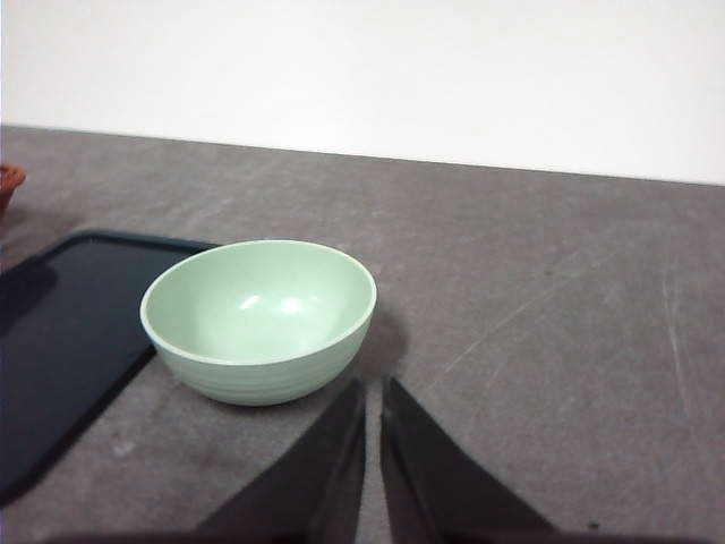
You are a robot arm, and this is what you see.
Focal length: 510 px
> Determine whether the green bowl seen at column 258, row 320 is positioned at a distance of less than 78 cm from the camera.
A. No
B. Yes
B. Yes
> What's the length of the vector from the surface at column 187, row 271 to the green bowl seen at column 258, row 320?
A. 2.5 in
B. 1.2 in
A. 2.5 in
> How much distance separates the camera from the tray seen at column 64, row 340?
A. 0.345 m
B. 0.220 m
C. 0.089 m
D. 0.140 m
A. 0.345 m
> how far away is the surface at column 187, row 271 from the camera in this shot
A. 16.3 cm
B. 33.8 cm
B. 33.8 cm
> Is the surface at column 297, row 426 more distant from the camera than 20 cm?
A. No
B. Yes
B. Yes
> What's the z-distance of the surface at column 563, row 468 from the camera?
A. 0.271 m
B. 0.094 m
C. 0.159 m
A. 0.271 m
